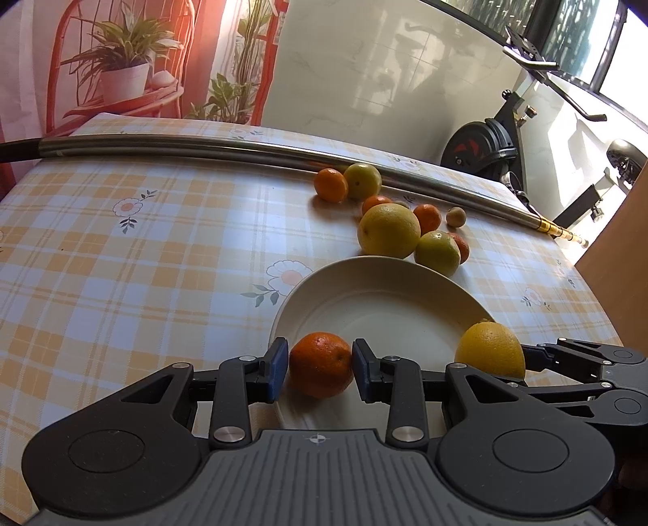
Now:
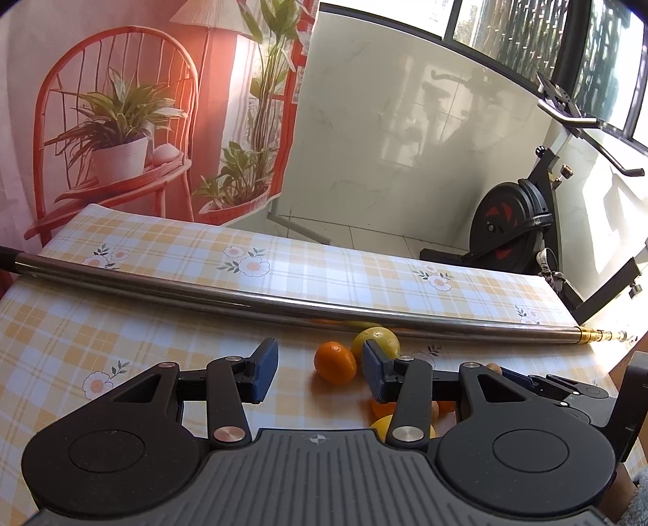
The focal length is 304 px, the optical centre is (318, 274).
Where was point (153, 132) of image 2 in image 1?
[154, 59]
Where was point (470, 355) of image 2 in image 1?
[440, 209]
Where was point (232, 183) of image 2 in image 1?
[218, 112]
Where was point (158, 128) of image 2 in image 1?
[158, 56]
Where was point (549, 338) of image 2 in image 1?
[509, 214]
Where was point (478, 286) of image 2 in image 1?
[443, 174]
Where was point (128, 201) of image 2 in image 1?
hidden
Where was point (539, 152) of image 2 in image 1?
[505, 95]
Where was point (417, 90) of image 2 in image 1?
[390, 41]
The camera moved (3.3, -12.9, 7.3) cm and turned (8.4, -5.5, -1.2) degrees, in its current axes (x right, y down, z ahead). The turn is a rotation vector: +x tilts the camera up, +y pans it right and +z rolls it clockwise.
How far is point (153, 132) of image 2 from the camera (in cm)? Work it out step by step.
In image 1: (154, 59)
Lens distortion: too large to triangulate
Depth ≈ 54.4 cm
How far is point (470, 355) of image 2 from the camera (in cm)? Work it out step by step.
In image 1: (440, 209)
Lens distortion: too large to triangulate
Depth ≈ 32.3 cm
